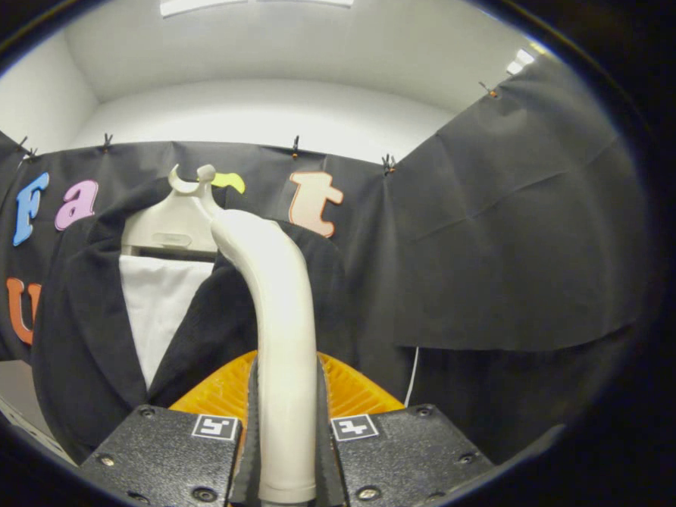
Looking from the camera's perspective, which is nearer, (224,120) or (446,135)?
(446,135)

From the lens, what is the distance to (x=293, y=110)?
3.268ft

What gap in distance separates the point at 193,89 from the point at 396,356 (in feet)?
5.932

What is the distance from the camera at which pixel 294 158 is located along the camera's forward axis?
854mm

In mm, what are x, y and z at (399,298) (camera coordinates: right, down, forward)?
(205, 166, 766)

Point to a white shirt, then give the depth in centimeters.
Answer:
[156,305], 18.0 centimeters

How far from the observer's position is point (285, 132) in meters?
0.916

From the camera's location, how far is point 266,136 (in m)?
0.879

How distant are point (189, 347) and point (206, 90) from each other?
151.6 cm

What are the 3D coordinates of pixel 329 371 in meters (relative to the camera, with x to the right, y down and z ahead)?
(-0.002, 0.067, 0.108)

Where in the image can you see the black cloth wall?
(518, 228)

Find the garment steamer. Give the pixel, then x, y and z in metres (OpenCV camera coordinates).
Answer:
(276,335), at (-0.027, 0.043, 0.103)

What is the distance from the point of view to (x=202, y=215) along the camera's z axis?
0.789ft

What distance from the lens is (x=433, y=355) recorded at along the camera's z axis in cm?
67.3

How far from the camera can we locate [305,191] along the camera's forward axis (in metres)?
0.824

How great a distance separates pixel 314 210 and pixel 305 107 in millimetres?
715

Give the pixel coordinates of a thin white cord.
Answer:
(412, 377)

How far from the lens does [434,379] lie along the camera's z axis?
636mm

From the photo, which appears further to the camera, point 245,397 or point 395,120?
point 395,120

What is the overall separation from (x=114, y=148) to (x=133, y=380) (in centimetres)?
98.8

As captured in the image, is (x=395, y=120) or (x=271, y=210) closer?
(x=271, y=210)

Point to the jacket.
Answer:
(79,335)

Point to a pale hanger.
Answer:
(173,222)
